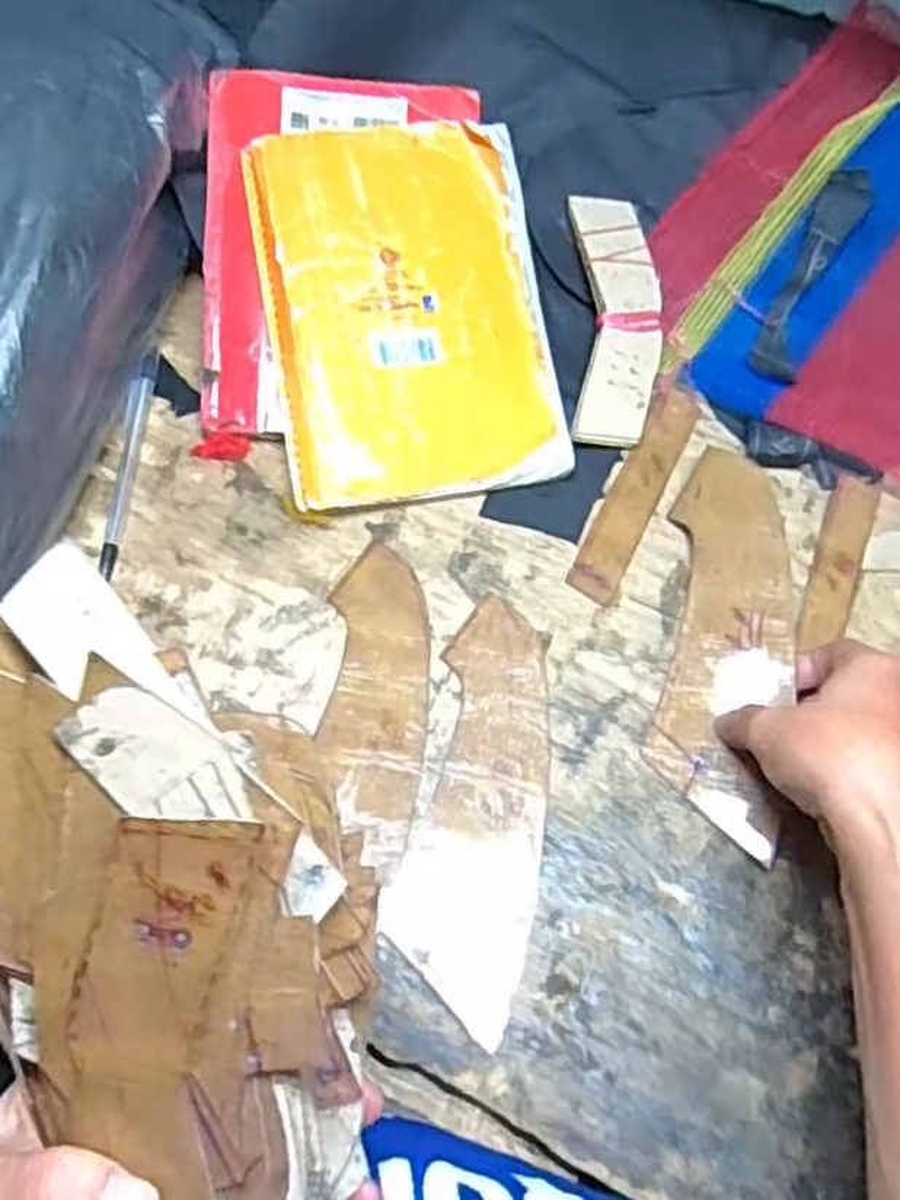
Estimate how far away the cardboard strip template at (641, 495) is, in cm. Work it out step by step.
Opposite edges: (680, 389), (587, 597)
Real size ≈ 12.1 cm
Apparent size = √((680 − 587)² + (597 − 389)²) = 228 px
Focal length ≈ 950 px
Depth = focal length × real size / apparent size = 950 × 12.1 / 228 = 50.4 cm
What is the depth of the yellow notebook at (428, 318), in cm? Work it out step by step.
Opposite edges: (374, 127), (433, 500)
Real size ≈ 19.8 cm
Apparent size = √((433 − 374)² + (500 − 127)²) = 378 px
Depth = focal length × real size / apparent size = 950 × 19.8 / 378 = 49.8 cm
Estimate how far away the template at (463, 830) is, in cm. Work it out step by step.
Opposite edges: (530, 622), (437, 998)
Real size ≈ 17.5 cm
Apparent size = √((530 − 437)² + (998 − 622)²) = 387 px
Depth = focal length × real size / apparent size = 950 × 17.5 / 387 = 43.0 cm
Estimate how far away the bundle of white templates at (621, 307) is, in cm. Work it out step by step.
Opposite edges: (614, 200), (618, 449)
Real size ≈ 13.7 cm
Apparent size = √((618 − 614)² + (449 − 200)²) = 249 px
Depth = focal length × real size / apparent size = 950 × 13.7 / 249 = 52.3 cm
